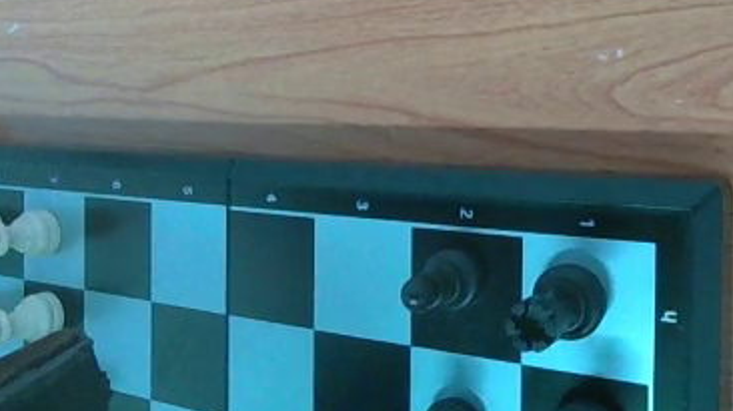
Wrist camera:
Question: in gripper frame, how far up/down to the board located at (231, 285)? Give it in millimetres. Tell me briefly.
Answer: You'd move 77 mm down.

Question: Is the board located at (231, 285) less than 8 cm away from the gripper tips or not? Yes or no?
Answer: no

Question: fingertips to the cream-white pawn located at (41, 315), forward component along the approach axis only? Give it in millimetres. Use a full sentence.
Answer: Counting only the direction the gripper points, the cream-white pawn located at (41, 315) is ahead of the jaw tips by 133 mm.

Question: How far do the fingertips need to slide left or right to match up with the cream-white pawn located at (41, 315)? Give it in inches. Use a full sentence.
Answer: To line the gripper up with the cream-white pawn located at (41, 315), it needs to move 6.0 in to the left.

